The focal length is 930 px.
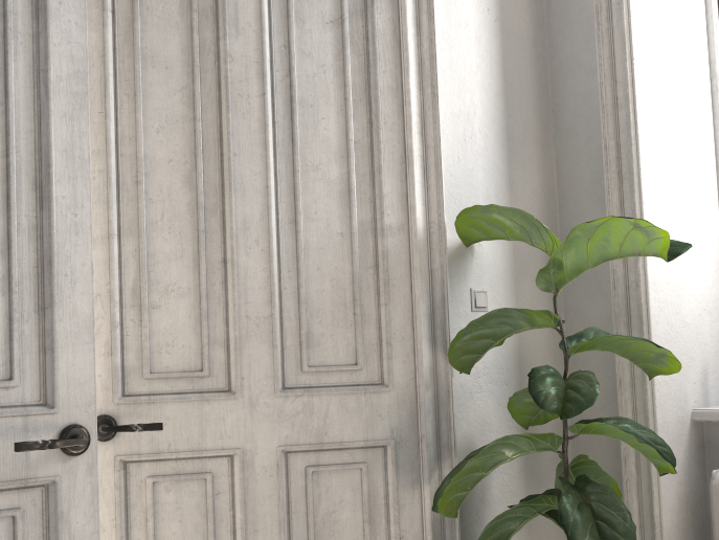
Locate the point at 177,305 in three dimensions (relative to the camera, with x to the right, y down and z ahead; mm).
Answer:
(-561, 108, 2836)

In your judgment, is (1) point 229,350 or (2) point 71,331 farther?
(1) point 229,350

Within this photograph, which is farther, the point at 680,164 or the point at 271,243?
the point at 680,164

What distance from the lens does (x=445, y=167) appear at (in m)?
3.15

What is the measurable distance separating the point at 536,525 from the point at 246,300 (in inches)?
51.5

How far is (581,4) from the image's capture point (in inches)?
135

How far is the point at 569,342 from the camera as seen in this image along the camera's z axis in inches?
113

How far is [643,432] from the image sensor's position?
9.13 ft

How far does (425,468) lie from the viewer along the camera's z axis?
2947mm

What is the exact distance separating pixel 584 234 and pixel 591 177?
0.67m

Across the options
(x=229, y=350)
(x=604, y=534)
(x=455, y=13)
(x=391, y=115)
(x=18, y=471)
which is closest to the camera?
(x=18, y=471)

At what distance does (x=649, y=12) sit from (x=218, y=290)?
5.90 feet

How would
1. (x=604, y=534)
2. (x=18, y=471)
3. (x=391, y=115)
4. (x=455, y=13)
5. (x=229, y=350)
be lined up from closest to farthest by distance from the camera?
(x=18, y=471) → (x=604, y=534) → (x=229, y=350) → (x=391, y=115) → (x=455, y=13)

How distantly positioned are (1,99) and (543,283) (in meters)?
1.63

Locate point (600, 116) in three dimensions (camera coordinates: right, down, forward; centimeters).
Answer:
(85, -54, 334)

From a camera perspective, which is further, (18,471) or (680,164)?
(680,164)

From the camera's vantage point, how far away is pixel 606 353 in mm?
3284

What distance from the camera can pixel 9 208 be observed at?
226 centimetres

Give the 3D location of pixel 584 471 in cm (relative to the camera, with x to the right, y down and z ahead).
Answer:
(70, 63, 292)

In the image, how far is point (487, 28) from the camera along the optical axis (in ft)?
11.0

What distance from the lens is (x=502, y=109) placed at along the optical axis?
132 inches

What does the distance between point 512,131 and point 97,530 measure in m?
1.98

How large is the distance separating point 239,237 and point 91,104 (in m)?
0.60
